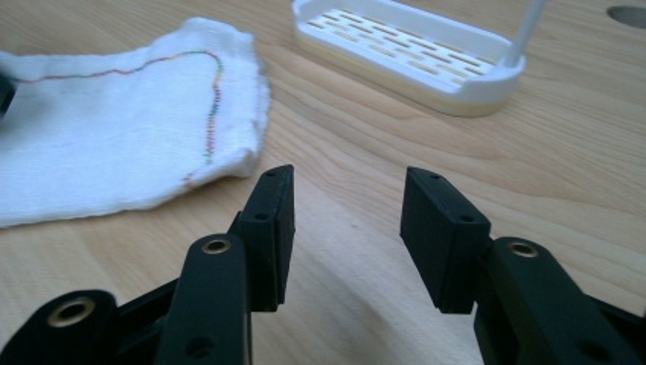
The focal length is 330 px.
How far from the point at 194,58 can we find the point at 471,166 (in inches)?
7.02

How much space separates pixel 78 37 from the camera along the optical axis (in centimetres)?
26.6

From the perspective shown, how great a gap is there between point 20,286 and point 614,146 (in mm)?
296

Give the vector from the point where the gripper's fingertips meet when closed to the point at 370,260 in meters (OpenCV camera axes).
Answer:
(0.012, 0.024, 0.027)

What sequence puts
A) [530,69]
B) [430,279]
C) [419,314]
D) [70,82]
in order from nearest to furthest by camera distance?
1. [430,279]
2. [419,314]
3. [70,82]
4. [530,69]

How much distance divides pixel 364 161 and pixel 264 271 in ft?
0.360

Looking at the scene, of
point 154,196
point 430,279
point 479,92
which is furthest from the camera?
point 479,92

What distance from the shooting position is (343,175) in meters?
0.169

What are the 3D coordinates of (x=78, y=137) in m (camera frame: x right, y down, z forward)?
(-0.133, -0.025, 0.180)

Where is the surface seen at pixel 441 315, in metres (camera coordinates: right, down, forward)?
(0.045, 0.050, 0.124)

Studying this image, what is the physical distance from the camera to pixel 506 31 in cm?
27.2

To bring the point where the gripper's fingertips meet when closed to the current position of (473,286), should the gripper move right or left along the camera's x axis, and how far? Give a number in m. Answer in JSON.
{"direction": "right", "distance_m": 0.026}

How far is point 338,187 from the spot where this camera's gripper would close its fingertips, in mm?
52

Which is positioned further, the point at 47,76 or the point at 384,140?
the point at 47,76

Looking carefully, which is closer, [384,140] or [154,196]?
[154,196]

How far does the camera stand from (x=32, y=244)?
14.5cm

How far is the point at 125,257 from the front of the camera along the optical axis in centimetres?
14.1

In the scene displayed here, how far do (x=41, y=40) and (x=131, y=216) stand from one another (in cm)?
21.7

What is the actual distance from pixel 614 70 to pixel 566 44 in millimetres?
41

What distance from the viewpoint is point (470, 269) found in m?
0.076

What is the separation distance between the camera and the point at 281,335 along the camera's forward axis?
0.395 feet

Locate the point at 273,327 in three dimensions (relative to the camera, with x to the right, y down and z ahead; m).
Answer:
(-0.018, 0.054, 0.122)

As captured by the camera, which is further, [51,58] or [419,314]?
[51,58]

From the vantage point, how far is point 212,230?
0.149m

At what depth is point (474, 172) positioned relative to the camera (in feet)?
0.559

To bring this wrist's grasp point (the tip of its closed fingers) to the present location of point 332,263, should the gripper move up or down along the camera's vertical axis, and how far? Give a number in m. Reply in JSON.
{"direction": "down", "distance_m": 0.025}

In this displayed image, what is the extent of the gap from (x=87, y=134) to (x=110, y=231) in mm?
68
